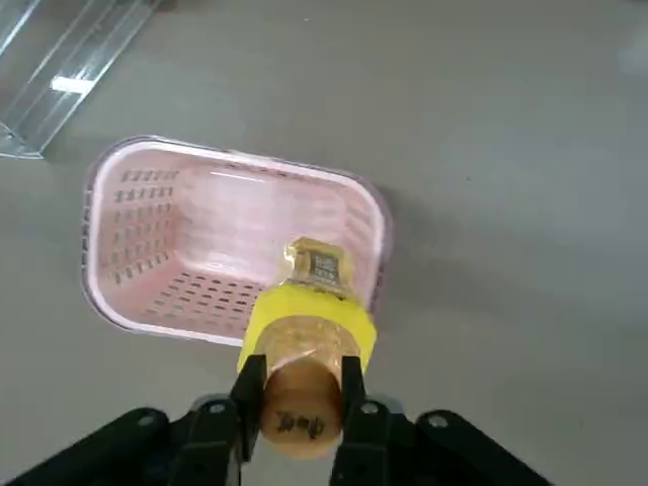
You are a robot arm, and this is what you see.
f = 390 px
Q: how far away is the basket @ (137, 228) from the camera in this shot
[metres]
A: 0.454 metres, roughly.
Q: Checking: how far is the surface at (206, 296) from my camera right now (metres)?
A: About 0.503 metres.
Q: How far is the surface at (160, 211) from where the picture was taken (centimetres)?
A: About 50.2 centimetres from the camera.
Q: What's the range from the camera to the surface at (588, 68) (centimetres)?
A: 53.0 centimetres or so.
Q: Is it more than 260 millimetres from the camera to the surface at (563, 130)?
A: yes
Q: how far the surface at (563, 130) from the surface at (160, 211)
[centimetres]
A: About 55.9 centimetres, straight-line.
